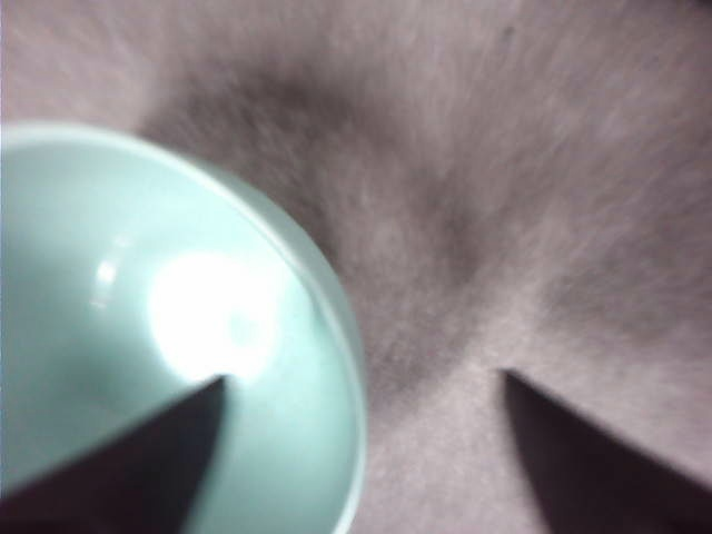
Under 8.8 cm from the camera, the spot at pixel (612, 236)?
no
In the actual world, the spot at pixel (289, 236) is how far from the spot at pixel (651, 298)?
9.7 cm
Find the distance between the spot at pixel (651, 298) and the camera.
13.4 cm
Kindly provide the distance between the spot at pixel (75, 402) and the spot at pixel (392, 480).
10.3 cm
